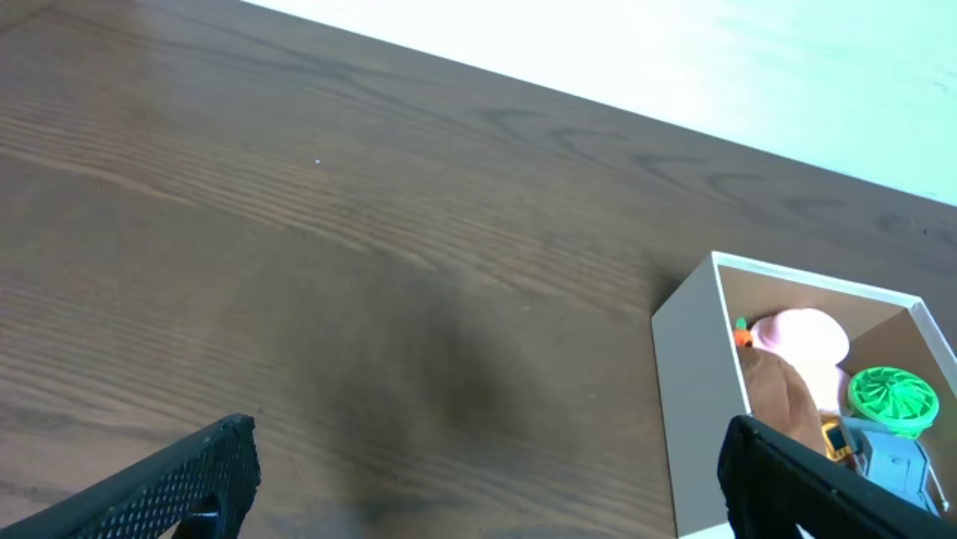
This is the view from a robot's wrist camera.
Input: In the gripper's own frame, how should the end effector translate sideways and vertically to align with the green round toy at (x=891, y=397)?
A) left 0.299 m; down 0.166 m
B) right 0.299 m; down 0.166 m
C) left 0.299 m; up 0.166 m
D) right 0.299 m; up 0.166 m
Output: B
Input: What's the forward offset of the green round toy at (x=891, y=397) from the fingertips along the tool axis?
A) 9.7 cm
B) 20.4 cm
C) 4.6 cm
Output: B
